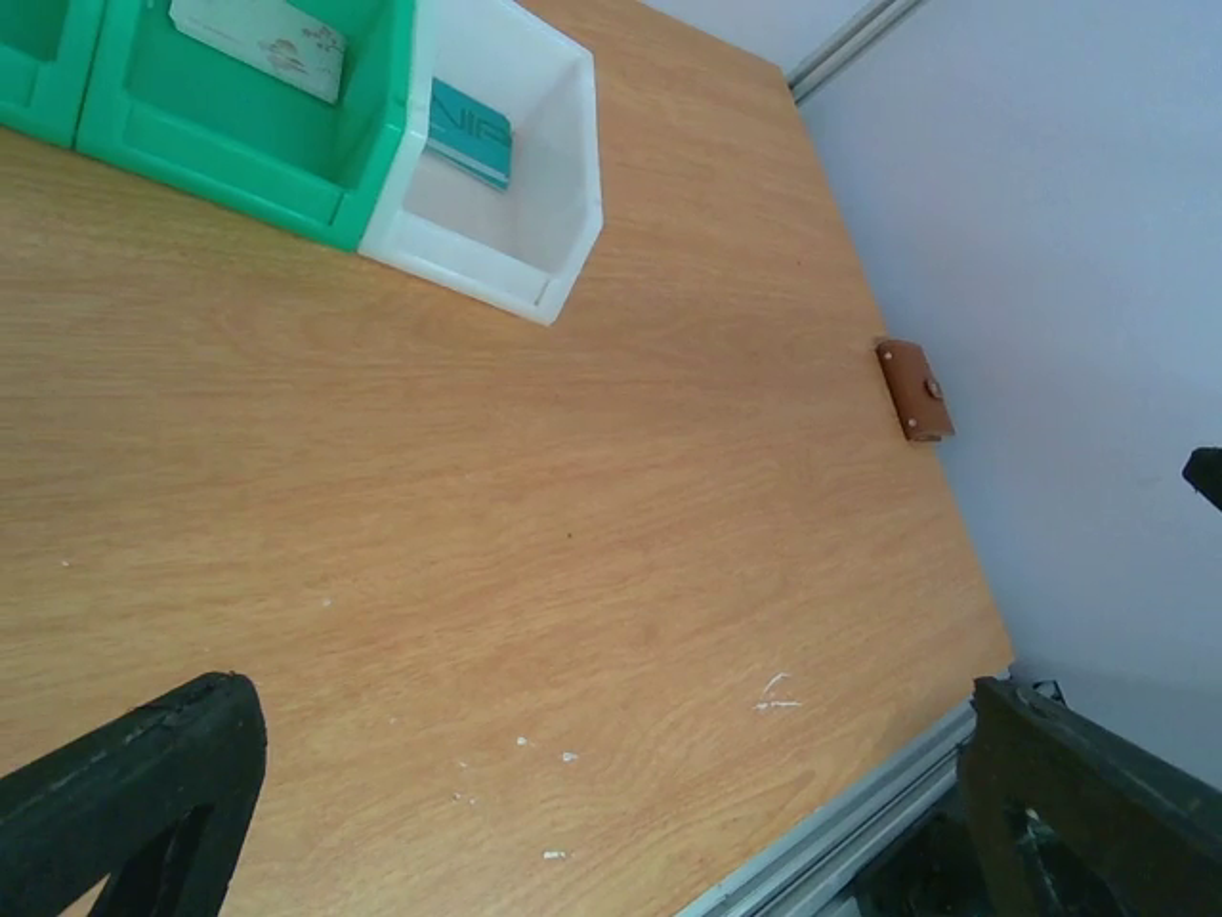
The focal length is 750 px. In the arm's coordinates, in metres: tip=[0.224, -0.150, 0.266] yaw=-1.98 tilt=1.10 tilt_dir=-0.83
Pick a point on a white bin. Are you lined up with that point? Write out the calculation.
White bin: at (493, 253)
Spot straight below the gripper: (171, 801)
Error right in the picture ~ 0.078 m
Error up in the picture ~ 0.277 m
Picture right, in the arm's axes = (cos(yaw), sin(yaw)) = (cos(-1.98), sin(-1.98)) = (-0.398, -0.917)
Picture up, in the arm's axes = (-sin(yaw), cos(yaw)) = (0.917, -0.398)
Move = error right * picture right + error up * picture up = 0.078 * (-0.398, -0.917) + 0.277 * (0.917, -0.398) = (0.223, -0.182) m
Goal = tip + move = (0.224, -0.150) + (0.223, -0.182) = (0.447, -0.332) m
Length of the move = sqrt(0.223**2 + (-0.182)**2) = 0.288 m
Lined up (within 0.02 m)? 0.288 >= 0.02, so no
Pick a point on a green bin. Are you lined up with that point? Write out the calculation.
Green bin: at (65, 42)
Spot straight below the gripper: (171, 801)
Error right in the picture ~ -0.120 m
Error up in the picture ~ 0.265 m
Picture right, in the arm's axes = (cos(yaw), sin(yaw)) = (cos(-1.98), sin(-1.98)) = (-0.398, -0.917)
Picture up, in the arm's axes = (-sin(yaw), cos(yaw)) = (0.917, -0.398)
Move = error right * picture right + error up * picture up = -0.120 * (-0.398, -0.917) + 0.265 * (0.917, -0.398) = (0.291, 0.005) m
Goal = tip + move = (0.224, -0.150) + (0.291, 0.005) = (0.515, -0.145) m
Length of the move = sqrt(0.291**2 + 0.005**2) = 0.291 m
Lined up (within 0.02 m)? 0.291 >= 0.02, so no
